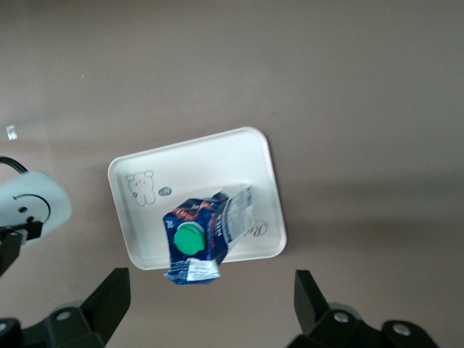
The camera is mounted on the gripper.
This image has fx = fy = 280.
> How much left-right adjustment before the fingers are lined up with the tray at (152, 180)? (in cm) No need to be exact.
left 14 cm
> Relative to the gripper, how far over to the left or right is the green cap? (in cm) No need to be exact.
left 4 cm
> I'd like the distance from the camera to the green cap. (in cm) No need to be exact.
32 cm
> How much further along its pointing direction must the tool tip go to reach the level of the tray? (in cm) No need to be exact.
36 cm
